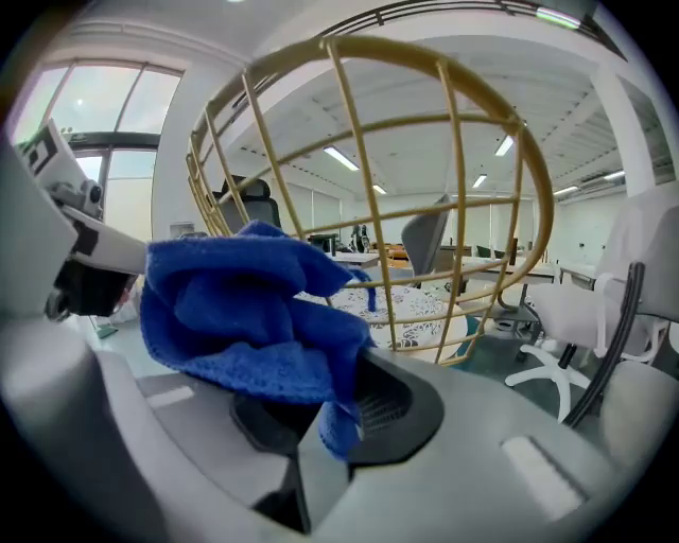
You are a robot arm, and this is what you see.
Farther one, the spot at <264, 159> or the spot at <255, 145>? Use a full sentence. Of the spot at <264, 159> and the spot at <255, 145>, the one sitting further away is the spot at <264, 159>.
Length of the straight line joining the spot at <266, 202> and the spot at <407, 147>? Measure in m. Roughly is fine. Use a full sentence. From the spot at <266, 202> to the spot at <407, 147> it is 3.3 meters.
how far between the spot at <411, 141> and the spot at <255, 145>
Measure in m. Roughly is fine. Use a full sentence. A string stretched from the spot at <411, 141> to the spot at <255, 145> would measure 3.1 meters.
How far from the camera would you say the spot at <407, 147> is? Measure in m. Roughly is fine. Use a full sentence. In this image, the depth of the spot at <407, 147> is roughly 2.7 meters.
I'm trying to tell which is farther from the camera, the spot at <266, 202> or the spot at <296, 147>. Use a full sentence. Of the spot at <266, 202> and the spot at <296, 147>, the more distant from the viewpoint is the spot at <296, 147>.
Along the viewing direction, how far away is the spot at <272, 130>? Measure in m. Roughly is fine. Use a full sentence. Measured from the camera, the spot at <272, 130> is 2.1 meters away.
